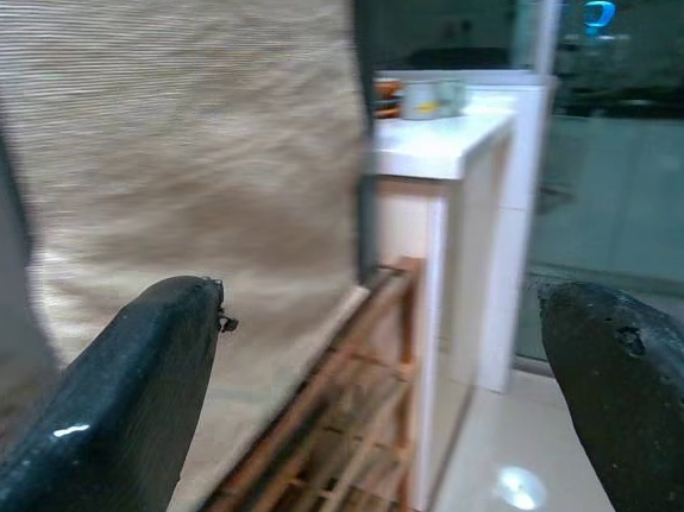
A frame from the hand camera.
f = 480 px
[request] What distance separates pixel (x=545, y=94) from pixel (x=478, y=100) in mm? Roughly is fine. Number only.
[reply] 137
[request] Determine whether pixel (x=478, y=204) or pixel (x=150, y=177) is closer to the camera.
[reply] pixel (x=150, y=177)
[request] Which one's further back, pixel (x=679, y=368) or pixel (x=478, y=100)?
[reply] pixel (x=478, y=100)
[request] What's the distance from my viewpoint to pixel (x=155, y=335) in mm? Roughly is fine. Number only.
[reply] 69
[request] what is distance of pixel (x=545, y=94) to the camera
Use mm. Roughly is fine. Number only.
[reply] 1003
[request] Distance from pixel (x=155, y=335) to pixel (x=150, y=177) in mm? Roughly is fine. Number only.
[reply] 211
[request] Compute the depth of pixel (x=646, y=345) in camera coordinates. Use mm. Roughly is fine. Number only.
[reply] 70
